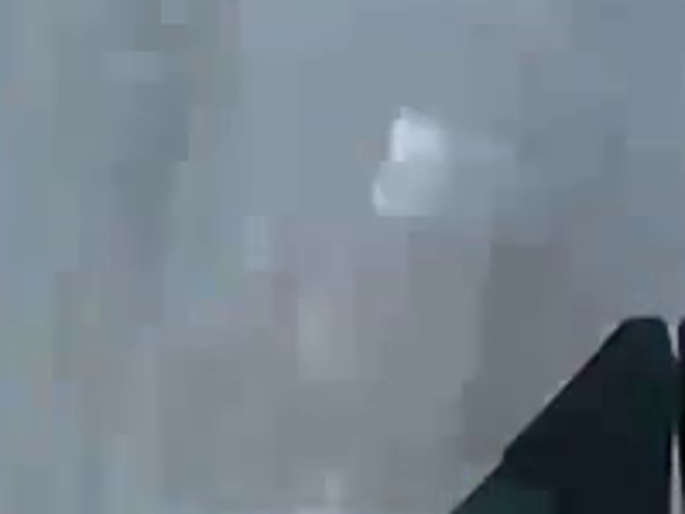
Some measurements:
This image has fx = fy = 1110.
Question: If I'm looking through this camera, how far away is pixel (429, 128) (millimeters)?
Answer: 232

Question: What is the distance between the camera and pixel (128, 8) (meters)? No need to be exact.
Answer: 0.24

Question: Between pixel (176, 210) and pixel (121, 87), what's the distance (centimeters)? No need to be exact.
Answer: 3

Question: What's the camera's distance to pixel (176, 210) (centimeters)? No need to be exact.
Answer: 24

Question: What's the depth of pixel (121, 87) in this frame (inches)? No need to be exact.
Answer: 9

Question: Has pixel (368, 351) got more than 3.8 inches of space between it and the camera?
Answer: Yes

